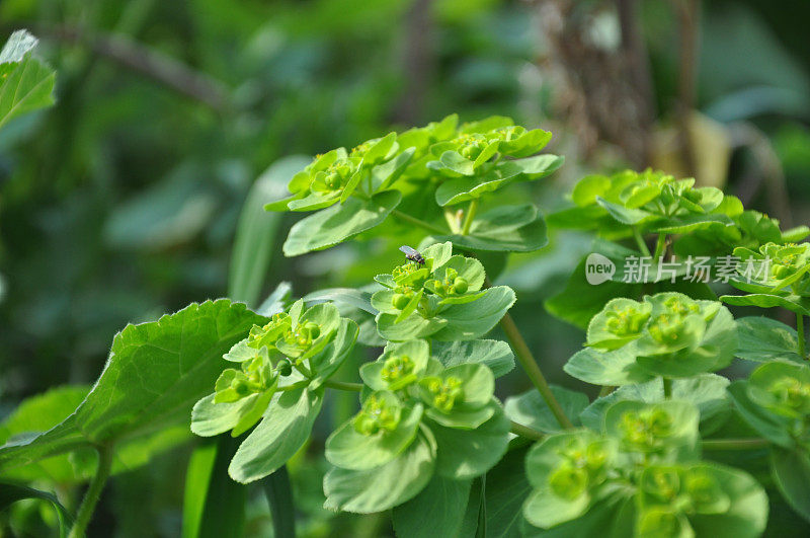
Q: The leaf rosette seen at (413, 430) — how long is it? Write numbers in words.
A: three centimetres
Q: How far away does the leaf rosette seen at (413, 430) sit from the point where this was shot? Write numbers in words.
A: eighteen centimetres
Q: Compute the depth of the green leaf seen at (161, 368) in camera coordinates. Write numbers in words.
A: twenty-three centimetres
